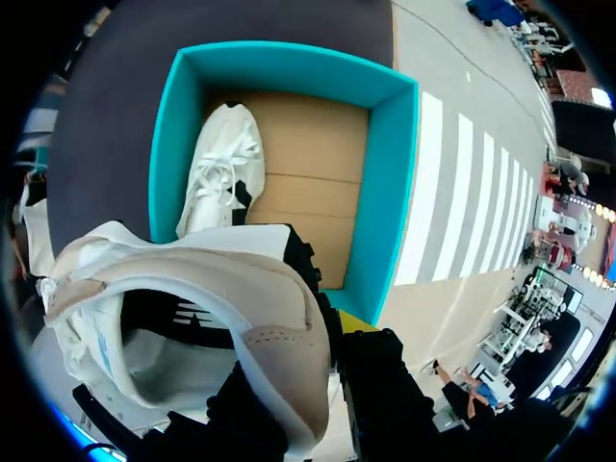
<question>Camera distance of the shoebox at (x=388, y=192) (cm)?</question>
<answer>26.0 centimetres</answer>
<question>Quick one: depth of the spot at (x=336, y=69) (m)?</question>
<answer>0.191 metres</answer>
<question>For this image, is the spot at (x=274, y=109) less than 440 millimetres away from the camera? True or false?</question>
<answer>true</answer>
